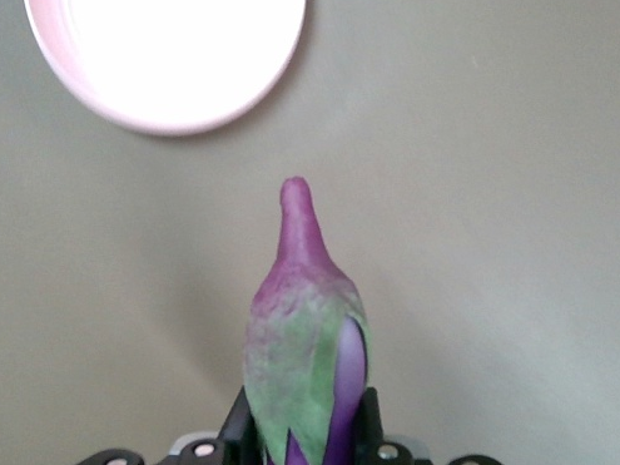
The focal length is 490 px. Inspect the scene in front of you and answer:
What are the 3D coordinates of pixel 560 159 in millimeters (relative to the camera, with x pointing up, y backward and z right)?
(56, -363, 192)

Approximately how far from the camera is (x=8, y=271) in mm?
404

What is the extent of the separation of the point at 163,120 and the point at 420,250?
216 mm

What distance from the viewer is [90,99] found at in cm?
36.4

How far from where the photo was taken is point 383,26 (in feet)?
1.187

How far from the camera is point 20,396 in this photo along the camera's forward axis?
41.7 centimetres

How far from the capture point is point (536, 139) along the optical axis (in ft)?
1.190

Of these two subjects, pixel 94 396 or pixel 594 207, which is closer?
pixel 594 207

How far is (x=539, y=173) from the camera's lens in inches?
14.38

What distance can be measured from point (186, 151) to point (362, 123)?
137 millimetres

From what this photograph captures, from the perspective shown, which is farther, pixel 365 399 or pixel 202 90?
pixel 202 90

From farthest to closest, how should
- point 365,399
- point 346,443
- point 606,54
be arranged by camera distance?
point 606,54 → point 365,399 → point 346,443

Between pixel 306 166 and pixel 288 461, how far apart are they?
10.81 inches

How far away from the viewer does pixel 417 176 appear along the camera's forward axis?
37.2 centimetres

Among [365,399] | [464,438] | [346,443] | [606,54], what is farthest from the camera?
[464,438]

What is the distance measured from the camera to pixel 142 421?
1.350ft

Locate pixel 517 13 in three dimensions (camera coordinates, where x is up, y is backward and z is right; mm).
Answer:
(162, -354, 154)

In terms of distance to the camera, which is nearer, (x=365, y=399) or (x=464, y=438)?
(x=365, y=399)

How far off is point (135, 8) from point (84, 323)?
24.9 centimetres

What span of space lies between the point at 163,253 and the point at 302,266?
27.7cm

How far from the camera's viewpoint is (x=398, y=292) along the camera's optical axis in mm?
384

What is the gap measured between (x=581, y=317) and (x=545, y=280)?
0.145 ft

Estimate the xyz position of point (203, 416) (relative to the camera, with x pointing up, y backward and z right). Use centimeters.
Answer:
(-15.5, -40.7, -8.9)
